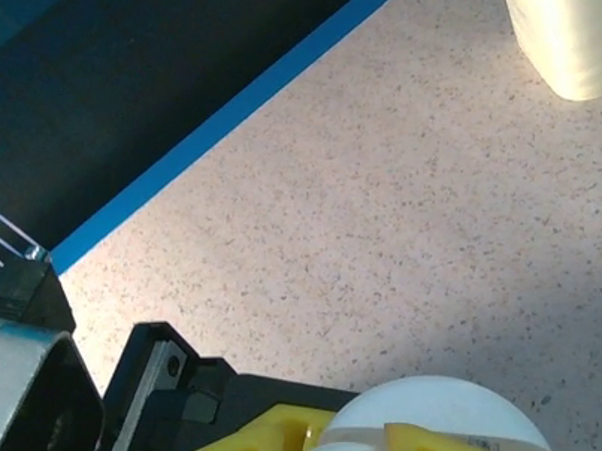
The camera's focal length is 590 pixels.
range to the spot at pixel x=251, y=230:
469 mm
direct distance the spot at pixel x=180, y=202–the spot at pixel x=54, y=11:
197 mm
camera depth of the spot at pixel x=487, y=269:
346 mm
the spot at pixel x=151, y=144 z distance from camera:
623 mm
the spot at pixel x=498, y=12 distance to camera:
501 mm
